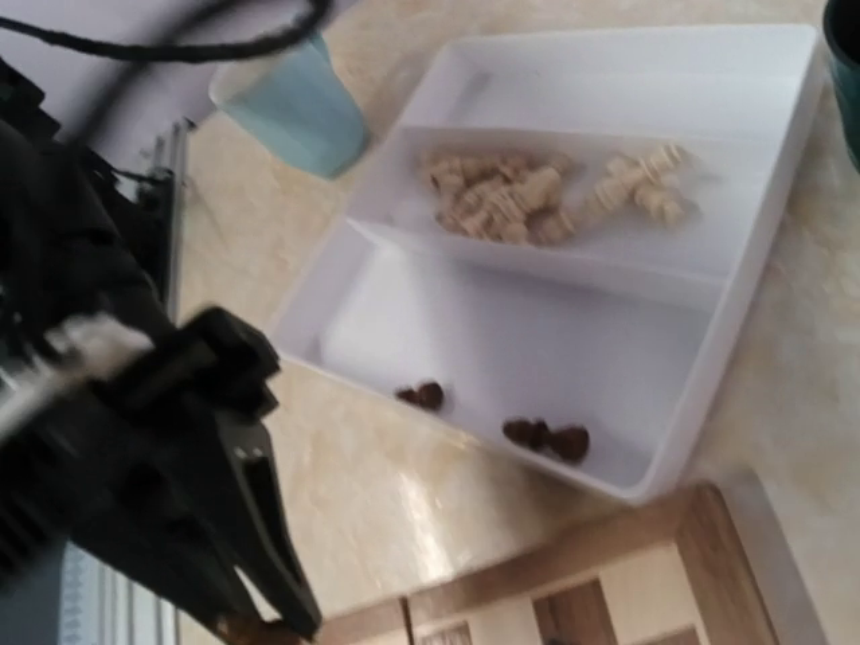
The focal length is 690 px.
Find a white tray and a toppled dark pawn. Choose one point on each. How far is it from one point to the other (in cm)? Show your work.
White tray: at (616, 346), depth ~ 33.0 cm
Toppled dark pawn: at (569, 442), depth ~ 30.2 cm
Difference across the image ~ 5.2 cm
Depth difference = 33.0 - 30.2 = 2.8 cm
Distance = sqrt(difference across the image**2 + depth difference**2) = sqrt(5.2**2 + 2.8**2) = 5.9 cm
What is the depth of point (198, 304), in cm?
56.7
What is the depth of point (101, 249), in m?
0.23
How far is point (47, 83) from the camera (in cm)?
73.4
